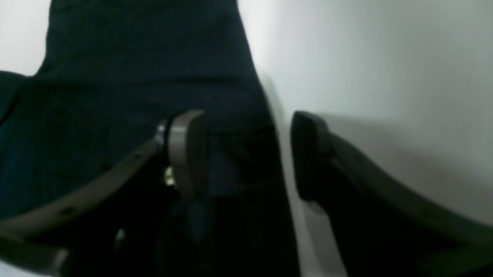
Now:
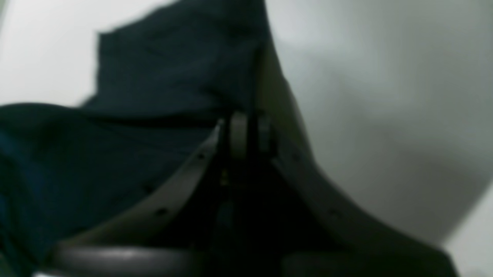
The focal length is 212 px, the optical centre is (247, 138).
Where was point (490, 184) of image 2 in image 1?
out of view
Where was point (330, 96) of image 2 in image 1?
[386, 104]
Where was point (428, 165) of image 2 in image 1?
[483, 199]
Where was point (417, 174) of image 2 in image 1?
[469, 206]
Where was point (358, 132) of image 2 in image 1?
[412, 151]
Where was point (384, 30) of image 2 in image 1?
[469, 36]
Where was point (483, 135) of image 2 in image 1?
out of view
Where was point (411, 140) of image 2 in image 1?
[471, 169]
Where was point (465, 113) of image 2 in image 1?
out of view
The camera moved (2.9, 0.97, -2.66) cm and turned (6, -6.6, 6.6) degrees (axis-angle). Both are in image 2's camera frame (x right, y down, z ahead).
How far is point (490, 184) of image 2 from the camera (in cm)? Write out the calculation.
Same point in image 1: out of view, so can't triangulate
Depth by eye ≈ 9.4 cm
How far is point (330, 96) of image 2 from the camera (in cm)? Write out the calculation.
Same point in image 1: (386, 104)
Lens distortion: small
Corrected for the turn = (386, 104) rotated by (-6, 6.6, -6.6) degrees = (417, 106)
Disparity in x = 417 − 330 = 87 px
Pixels from centre = 417 − 247 = 170 px
Depth = (focal length × move right − pixels from centre × move ahead) / disparity = (212 × 2.9 − 170 × (-2.66)) / 87 = (614.8 − (-452.2)) / 87 = 1067 / 87 = 12.3 cm
